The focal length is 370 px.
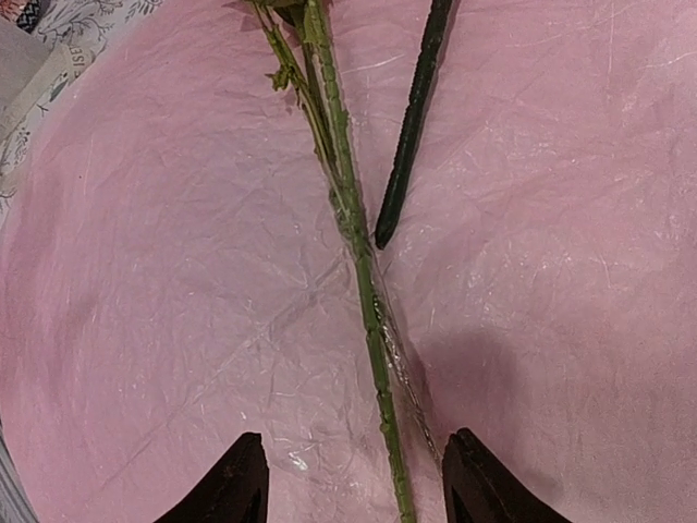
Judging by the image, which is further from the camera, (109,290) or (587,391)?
(109,290)

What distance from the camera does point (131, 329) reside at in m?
0.17

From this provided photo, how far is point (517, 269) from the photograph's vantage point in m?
0.12

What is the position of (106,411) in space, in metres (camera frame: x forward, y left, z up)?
(0.168, 0.139, -0.087)

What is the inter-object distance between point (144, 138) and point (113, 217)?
4.8cm

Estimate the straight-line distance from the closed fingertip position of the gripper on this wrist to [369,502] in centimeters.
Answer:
5.6

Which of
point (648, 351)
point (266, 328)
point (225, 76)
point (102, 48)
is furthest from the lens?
point (102, 48)

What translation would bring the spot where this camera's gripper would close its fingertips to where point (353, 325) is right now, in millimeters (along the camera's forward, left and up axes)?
(45, 0, 27)

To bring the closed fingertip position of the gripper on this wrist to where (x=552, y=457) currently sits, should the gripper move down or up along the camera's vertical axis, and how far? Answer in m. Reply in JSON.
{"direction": "down", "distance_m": 0.022}

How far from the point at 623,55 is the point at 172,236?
0.23m

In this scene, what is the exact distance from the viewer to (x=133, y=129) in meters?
0.19

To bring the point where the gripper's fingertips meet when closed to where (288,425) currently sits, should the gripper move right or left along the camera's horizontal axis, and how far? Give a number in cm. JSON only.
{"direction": "left", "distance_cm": 2.7}

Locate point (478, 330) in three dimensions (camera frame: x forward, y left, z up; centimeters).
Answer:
(12.5, -4.6, -2.5)

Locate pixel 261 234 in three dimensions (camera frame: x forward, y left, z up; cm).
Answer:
(15.4, 3.7, 1.0)

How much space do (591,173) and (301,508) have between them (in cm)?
18.0

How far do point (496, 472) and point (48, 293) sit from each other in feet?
0.90

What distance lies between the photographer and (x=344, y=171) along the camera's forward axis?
0.478 ft

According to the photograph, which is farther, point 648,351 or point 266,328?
point 266,328

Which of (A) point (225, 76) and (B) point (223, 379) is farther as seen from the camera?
(A) point (225, 76)

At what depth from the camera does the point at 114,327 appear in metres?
0.17

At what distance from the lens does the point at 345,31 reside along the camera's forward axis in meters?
0.16

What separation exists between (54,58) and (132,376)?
0.35 m

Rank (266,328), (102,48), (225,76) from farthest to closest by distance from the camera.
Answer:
(102,48), (225,76), (266,328)

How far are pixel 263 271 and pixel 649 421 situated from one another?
170mm

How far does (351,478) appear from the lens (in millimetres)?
130

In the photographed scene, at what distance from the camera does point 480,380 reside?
0.12m

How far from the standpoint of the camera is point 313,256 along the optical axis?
0.15 meters
